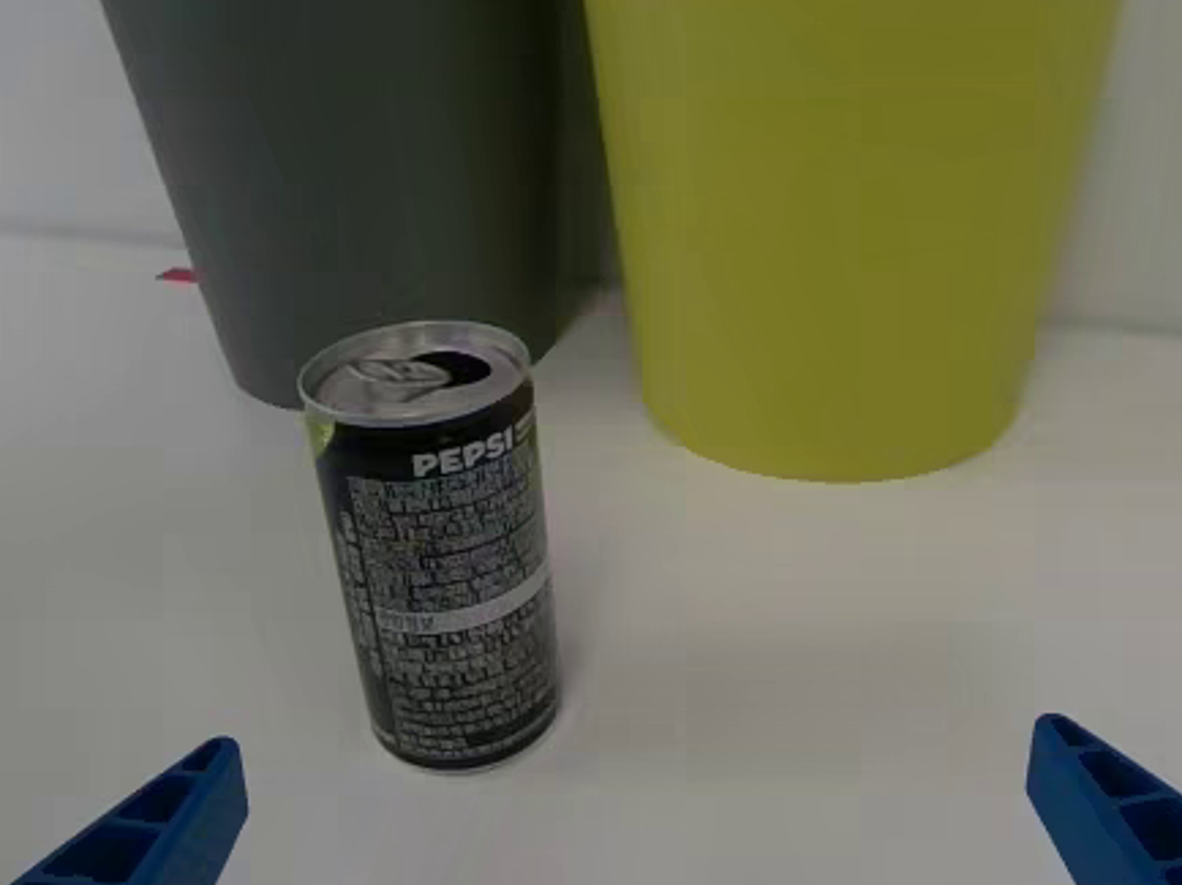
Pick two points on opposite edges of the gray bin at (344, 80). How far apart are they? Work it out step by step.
Real span ≈ 16.7 cm
Opposite edges: (140, 109), (561, 77)
Apparent span = sqrt((561 - 140)^2 + (109 - 77)^2) = 422 px
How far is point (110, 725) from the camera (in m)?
0.295
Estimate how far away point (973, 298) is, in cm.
36.0
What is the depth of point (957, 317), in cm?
36.2
